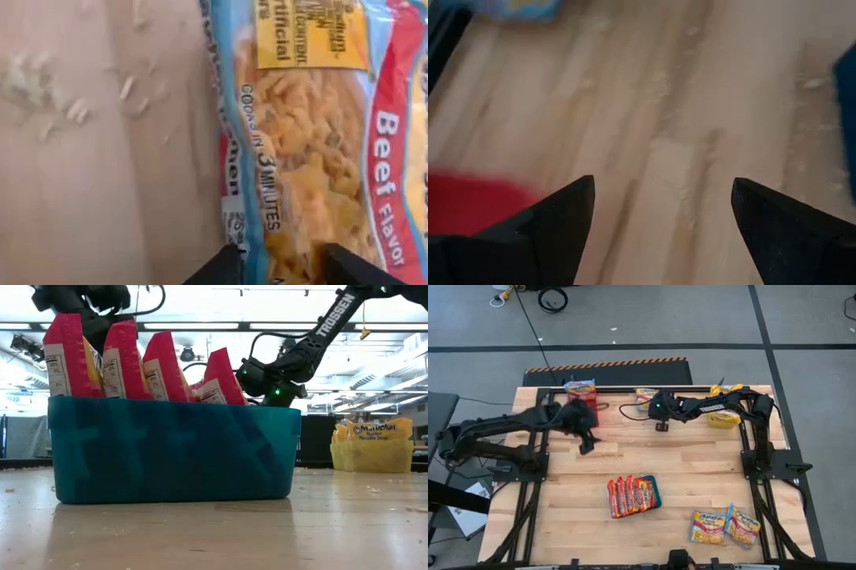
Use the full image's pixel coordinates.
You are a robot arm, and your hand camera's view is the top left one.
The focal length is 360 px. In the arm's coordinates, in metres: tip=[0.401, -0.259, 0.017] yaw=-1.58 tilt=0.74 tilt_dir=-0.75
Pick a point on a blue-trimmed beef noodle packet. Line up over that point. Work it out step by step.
Blue-trimmed beef noodle packet: at (343, 139)
Going straight down, the gripper lands at: (285, 256)
Gap right in the picture ≈ 0.008 m
Gap up in the picture ≈ 0.033 m
Picture right, in the arm's axes = (cos(yaw), sin(yaw)) = (cos(-1.58), sin(-1.58)) = (-0.009, -1.000)
Picture up, in the arm's axes = (-sin(yaw), cos(yaw)) = (1.000, -0.009)
Move = gap right × picture right + gap up × picture up = 0.008 × (-0.009, -1.000) + 0.033 × (1.000, -0.009) = (0.033, -0.008) m
Goal = tip + move = (0.401, -0.259) + (0.033, -0.008) = (0.434, -0.267) m
Distance to move = √(0.033² + (-0.008)²) = 0.034 m
Lined up to begin with (within 0.02 m)? 0.034 ≥ 0.02, so no
